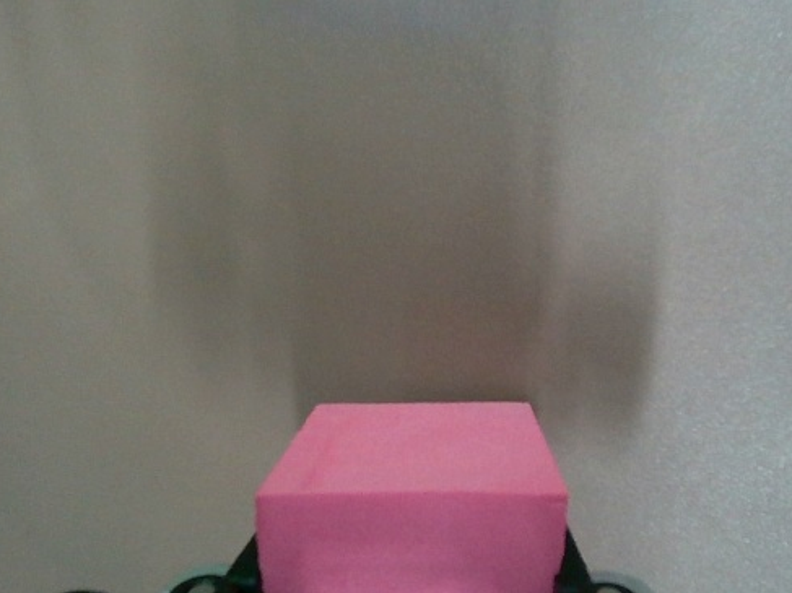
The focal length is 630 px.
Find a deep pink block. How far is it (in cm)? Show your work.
Location: (412, 520)
Edges: (261, 551), (561, 551)
Apparent span = 561 − 261 = 300 px
Physical span ≈ 5.6 cm
Distance from the camera = focal length × physical span ÷ apparent span = 630 × 5.6 ÷ 300 = 11.8 cm
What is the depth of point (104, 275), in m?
0.201
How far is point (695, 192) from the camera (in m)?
0.159
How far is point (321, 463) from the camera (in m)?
0.130
